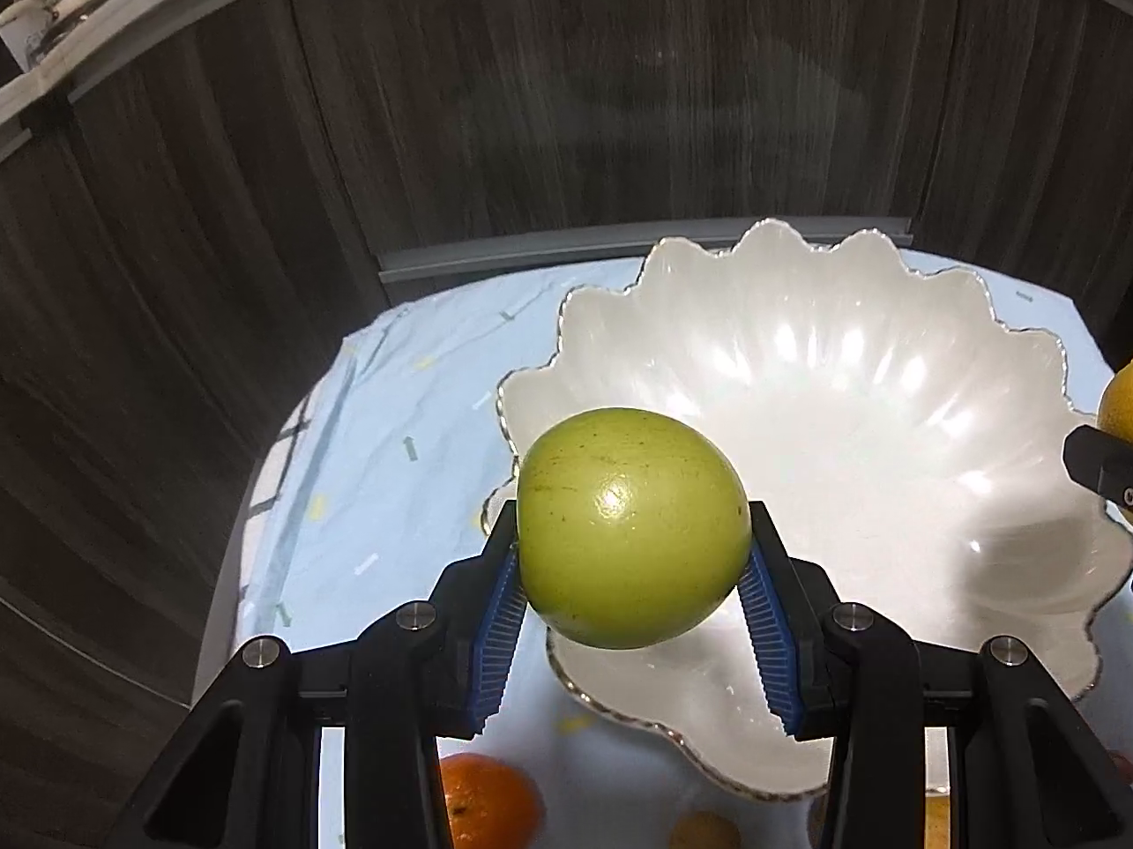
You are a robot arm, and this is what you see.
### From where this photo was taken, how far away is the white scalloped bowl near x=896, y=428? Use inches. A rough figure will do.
11

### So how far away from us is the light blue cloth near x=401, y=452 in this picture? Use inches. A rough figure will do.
11

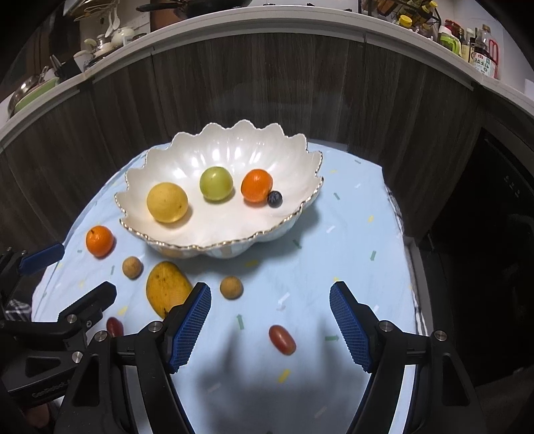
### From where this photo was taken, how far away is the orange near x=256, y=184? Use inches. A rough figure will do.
10

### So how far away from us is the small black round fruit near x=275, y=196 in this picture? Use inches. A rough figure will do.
11

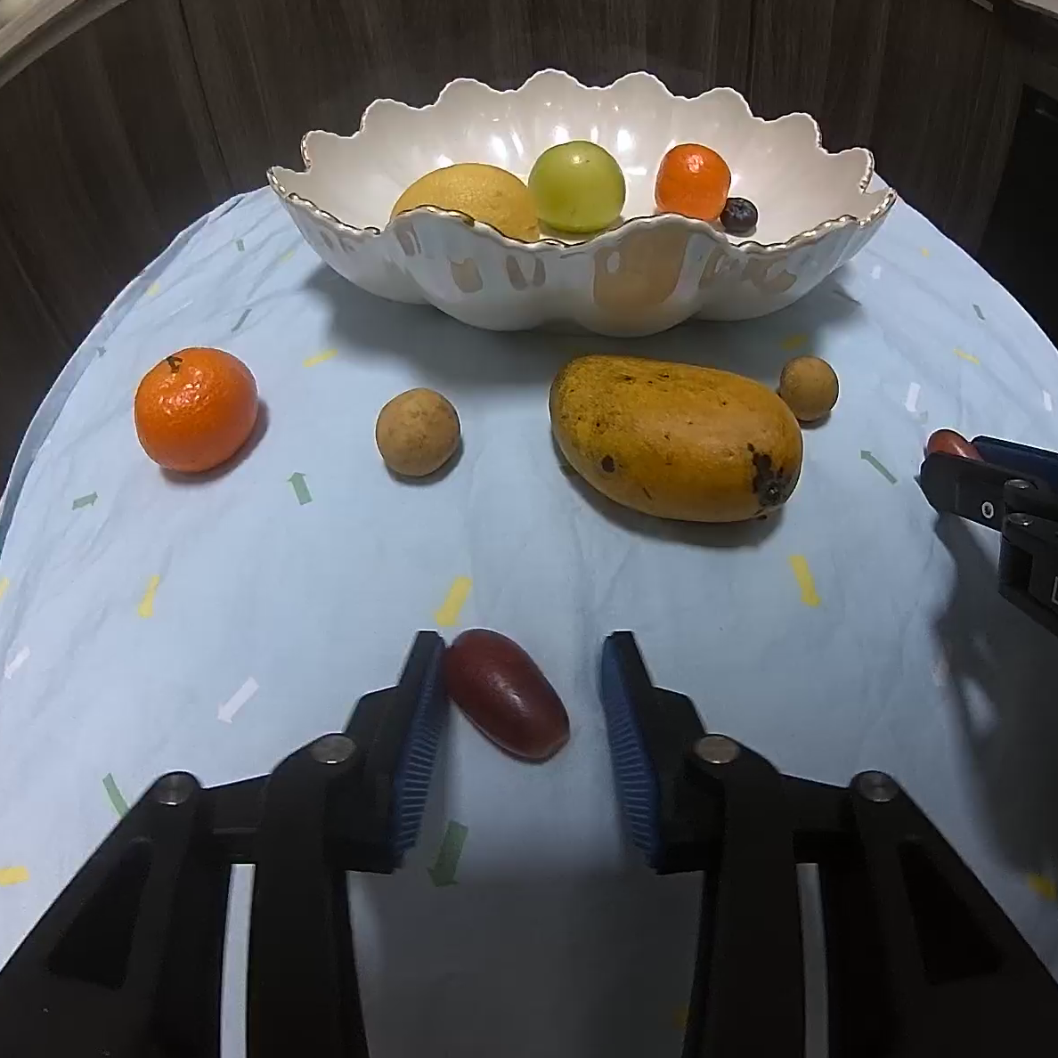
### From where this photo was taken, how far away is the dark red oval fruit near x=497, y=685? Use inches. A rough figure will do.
4

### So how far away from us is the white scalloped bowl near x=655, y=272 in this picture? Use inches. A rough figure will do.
5

